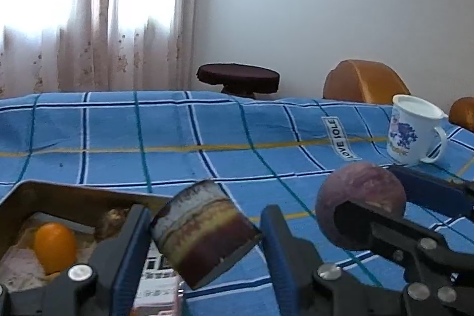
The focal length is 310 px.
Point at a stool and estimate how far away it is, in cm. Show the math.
Pixel: (240, 80)
Edges: (197, 72), (278, 86)
Size in pixels = √((278 - 197)² + (86 - 72)²) = 82 px
Actual size ≈ 58.4 cm
Depth = focal length × actual size / size in pixels = 310 × 58.4 / 82 = 220.8 cm
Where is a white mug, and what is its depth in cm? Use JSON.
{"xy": [414, 128], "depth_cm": 40.7}
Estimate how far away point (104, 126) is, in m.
0.414
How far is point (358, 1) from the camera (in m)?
2.137
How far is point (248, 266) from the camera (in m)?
0.228
